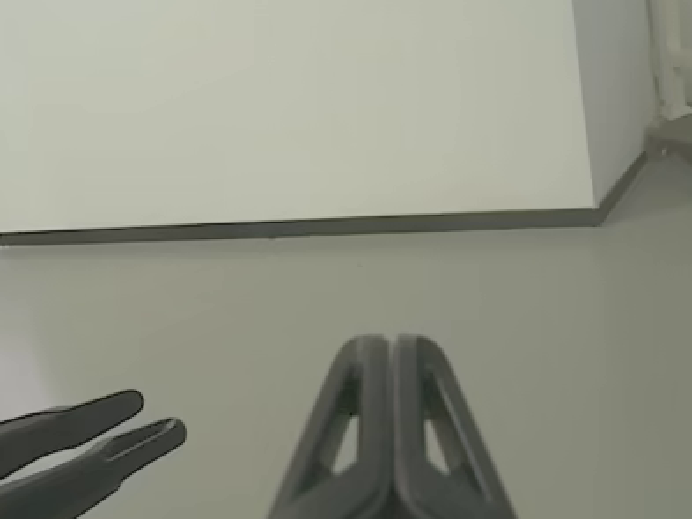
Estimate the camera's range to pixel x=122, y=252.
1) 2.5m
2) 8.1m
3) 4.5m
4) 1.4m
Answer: 1) 2.5m
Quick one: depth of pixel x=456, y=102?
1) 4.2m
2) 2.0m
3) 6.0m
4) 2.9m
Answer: 2) 2.0m
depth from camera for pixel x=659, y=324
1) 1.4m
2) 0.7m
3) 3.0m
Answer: 1) 1.4m
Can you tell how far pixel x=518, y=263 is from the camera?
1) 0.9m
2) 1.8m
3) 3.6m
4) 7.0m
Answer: 2) 1.8m
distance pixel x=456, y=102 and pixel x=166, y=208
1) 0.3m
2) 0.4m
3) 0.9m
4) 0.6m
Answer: 3) 0.9m
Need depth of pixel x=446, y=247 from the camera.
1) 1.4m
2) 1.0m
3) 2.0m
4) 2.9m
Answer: 3) 2.0m
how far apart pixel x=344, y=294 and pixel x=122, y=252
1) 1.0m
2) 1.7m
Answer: 1) 1.0m
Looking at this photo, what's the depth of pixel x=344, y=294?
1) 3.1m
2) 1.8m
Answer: 2) 1.8m
